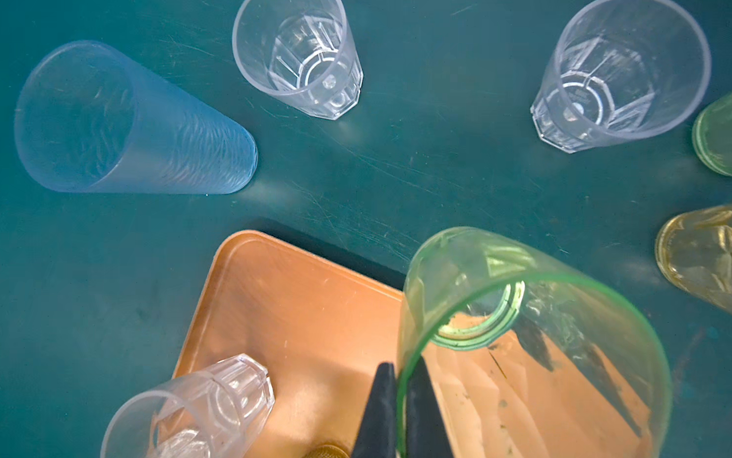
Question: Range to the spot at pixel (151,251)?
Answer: 35.0 cm

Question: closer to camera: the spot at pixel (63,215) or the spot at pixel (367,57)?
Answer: the spot at pixel (367,57)

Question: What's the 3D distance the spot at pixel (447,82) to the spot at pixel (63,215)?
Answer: 41.4 cm

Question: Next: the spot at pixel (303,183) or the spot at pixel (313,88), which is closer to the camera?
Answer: the spot at pixel (313,88)

